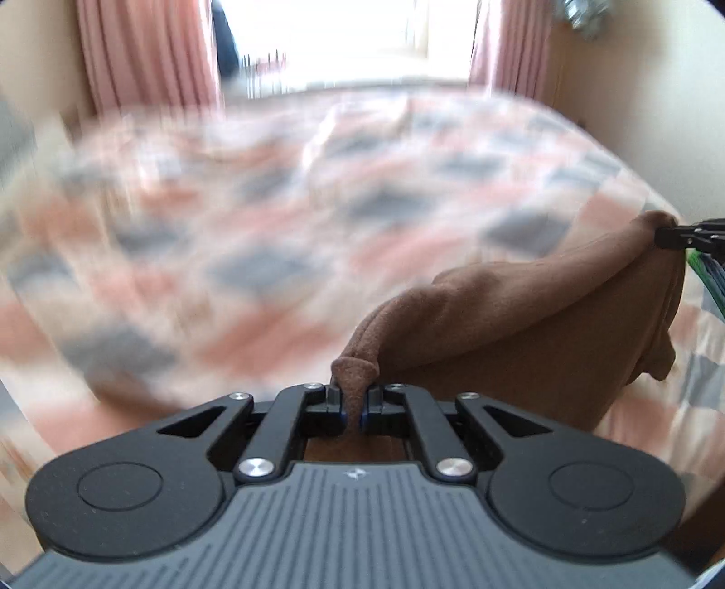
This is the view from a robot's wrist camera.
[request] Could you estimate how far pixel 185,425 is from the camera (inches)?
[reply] 3.0
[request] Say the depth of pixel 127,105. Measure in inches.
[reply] 53.2
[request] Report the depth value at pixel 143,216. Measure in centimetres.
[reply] 63.5
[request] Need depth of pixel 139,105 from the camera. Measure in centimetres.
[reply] 139.1
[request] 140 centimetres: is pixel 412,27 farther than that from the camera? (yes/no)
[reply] Yes.
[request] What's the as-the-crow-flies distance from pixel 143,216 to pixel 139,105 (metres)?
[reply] 1.356
